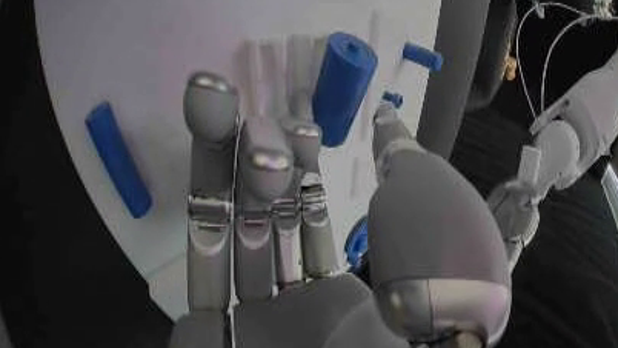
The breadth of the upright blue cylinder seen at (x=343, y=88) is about 31mm.
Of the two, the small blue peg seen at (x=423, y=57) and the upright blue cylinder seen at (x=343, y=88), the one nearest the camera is the upright blue cylinder.
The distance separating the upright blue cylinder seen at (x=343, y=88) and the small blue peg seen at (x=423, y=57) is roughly 116mm.
